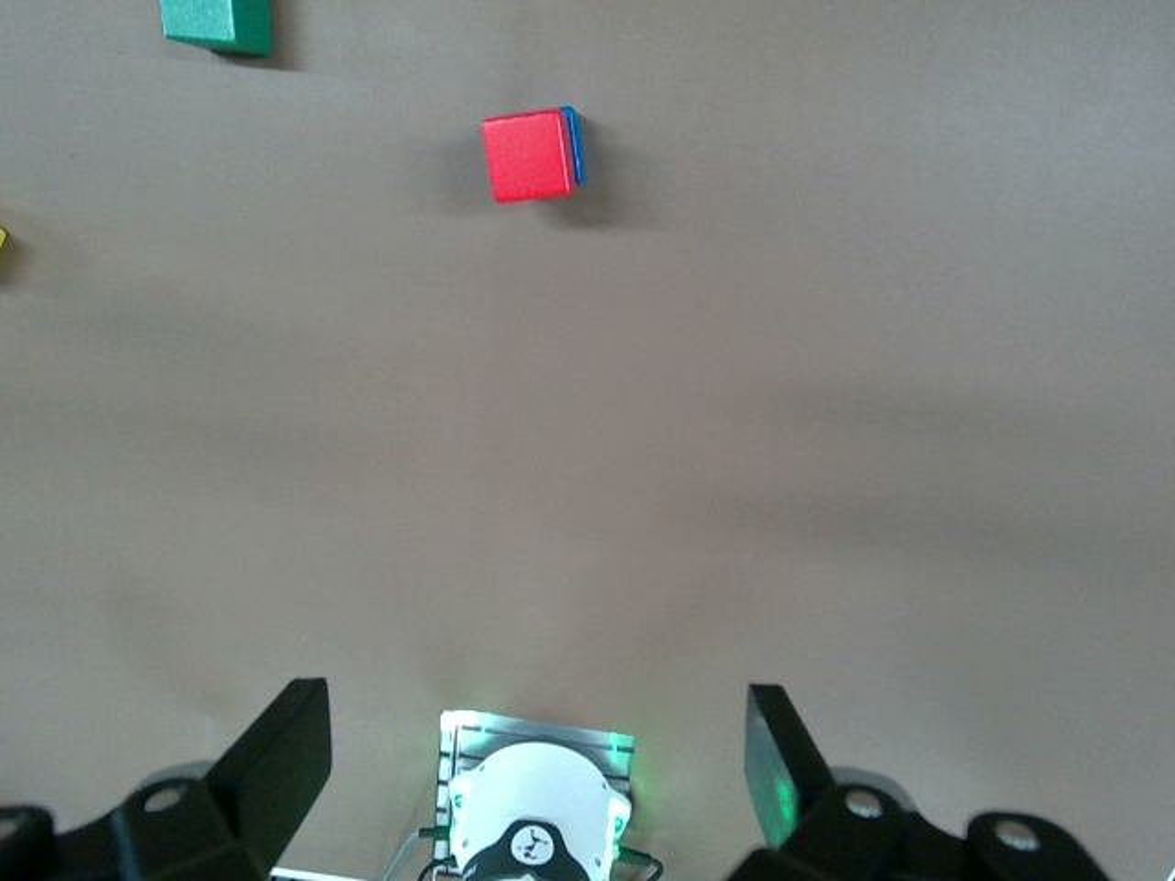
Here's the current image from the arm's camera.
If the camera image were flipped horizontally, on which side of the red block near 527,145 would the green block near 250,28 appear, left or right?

right

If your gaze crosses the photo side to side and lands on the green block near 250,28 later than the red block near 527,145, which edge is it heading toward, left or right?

left

